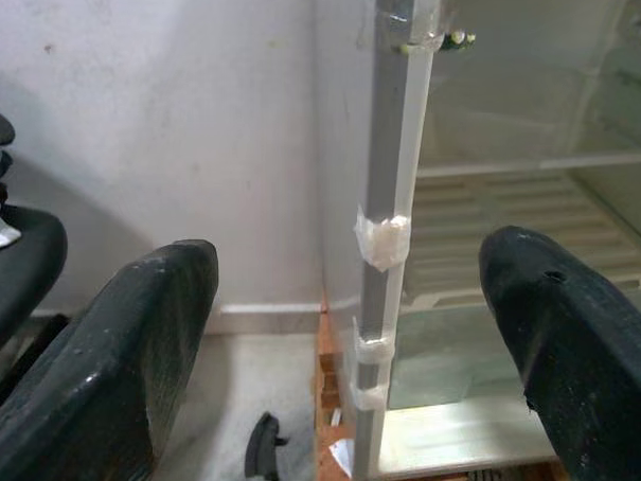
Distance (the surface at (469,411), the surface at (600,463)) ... 635 mm
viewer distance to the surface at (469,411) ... 630 mm
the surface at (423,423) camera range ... 623 mm
